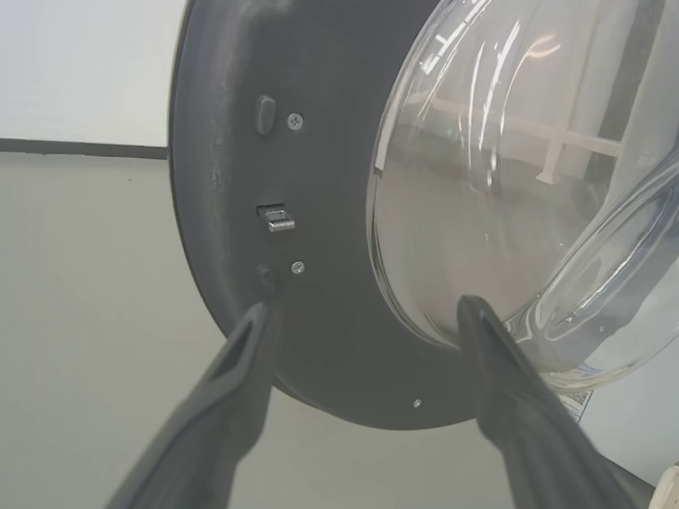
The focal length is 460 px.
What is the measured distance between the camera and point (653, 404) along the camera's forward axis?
55.1 centimetres

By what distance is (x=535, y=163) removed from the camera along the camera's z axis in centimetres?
22.8

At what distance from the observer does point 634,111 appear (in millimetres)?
230

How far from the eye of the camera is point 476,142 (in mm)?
221

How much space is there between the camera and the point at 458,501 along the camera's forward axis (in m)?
0.583

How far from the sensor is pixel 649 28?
0.712 ft

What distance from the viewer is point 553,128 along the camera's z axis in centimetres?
22.3

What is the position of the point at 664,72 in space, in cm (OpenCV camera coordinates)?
(17.6, -9.9, 22.7)

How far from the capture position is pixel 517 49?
20.8 cm

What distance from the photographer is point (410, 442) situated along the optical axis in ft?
2.135

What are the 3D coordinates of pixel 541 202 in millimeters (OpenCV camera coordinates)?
(110, -28, 238)
